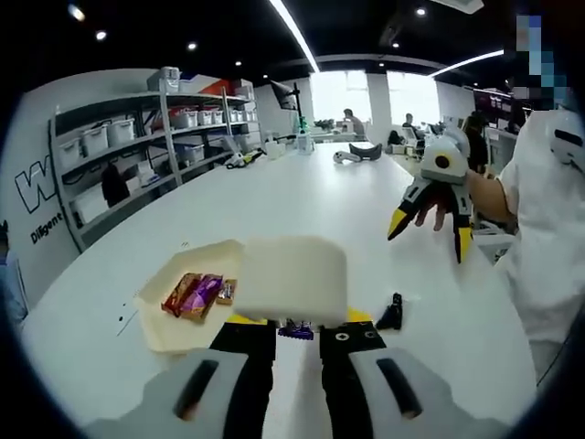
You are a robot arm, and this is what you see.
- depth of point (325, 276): 8.2 centimetres
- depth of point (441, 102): 367.3 centimetres
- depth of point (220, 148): 331.8 centimetres
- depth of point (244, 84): 382.4 centimetres
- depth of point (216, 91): 317.8 centimetres
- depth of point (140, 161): 184.3 centimetres
